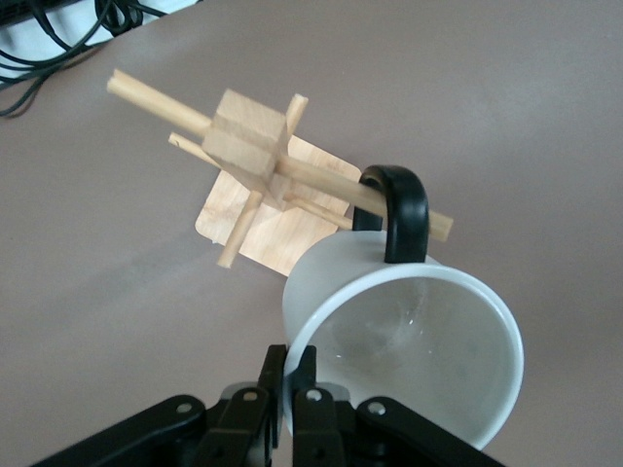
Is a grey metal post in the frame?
no
Locate a post with one point.
(243, 143)
